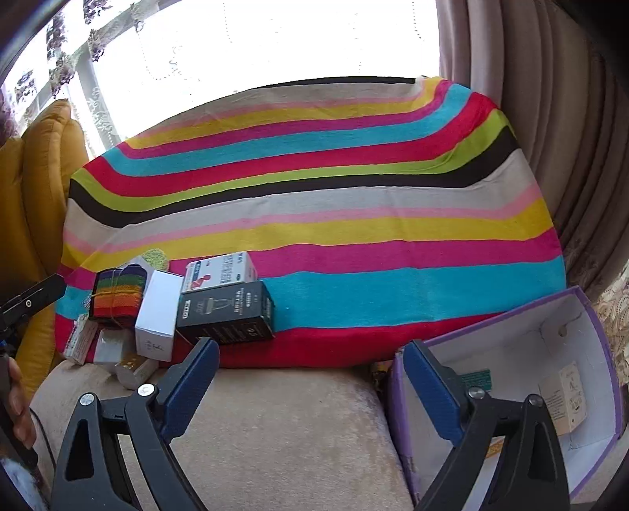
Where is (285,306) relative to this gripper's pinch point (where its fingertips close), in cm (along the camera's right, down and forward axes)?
(-2.4, -0.5, 9.7)

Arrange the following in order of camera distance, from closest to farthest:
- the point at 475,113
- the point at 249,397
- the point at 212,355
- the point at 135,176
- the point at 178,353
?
the point at 212,355
the point at 249,397
the point at 178,353
the point at 475,113
the point at 135,176

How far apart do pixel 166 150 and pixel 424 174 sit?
58.5 centimetres

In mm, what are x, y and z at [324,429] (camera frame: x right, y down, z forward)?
(10, 104, 137)

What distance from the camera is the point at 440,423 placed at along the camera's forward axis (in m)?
0.065

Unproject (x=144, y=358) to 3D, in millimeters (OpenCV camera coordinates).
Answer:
(-156, 82, 181)

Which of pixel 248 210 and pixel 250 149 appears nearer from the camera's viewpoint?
pixel 248 210

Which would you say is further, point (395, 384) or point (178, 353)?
point (178, 353)

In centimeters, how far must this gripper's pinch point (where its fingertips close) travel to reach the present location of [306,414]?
6.4

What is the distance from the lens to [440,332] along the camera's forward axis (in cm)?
18.7

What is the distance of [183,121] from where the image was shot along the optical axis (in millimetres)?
482

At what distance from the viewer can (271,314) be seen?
0.206m

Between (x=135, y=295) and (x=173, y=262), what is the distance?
4.78 inches

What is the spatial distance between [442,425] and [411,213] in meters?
0.280

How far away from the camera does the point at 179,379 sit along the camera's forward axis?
0.240ft

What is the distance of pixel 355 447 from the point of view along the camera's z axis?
126 mm

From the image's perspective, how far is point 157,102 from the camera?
458 millimetres

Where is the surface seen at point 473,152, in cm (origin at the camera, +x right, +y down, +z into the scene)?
(28.0, -20.5, 31.0)

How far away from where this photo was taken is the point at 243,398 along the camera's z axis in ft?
0.522

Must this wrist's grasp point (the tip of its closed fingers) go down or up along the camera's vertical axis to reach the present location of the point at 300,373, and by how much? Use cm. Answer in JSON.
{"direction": "down", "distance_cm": 4.6}

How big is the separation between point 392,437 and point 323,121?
1.863ft

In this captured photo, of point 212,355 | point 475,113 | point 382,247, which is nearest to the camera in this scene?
point 212,355

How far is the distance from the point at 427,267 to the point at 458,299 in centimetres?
4.9

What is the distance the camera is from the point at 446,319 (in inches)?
7.59

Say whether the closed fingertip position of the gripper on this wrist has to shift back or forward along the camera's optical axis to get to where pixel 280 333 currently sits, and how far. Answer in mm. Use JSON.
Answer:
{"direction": "forward", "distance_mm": 79}

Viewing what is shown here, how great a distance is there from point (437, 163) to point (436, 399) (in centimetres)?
42.4
